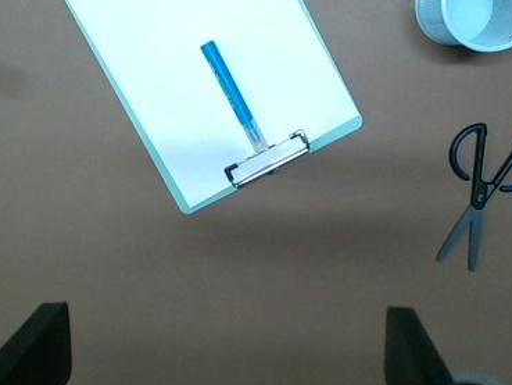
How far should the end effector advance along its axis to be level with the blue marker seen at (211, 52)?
approximately 40.7 centimeters
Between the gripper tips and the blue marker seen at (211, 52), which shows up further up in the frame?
the blue marker seen at (211, 52)
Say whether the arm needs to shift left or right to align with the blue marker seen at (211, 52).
left
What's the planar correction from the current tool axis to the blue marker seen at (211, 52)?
left: 4.4 centimeters / up: 8.9 centimeters
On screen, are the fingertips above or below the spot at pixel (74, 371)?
above
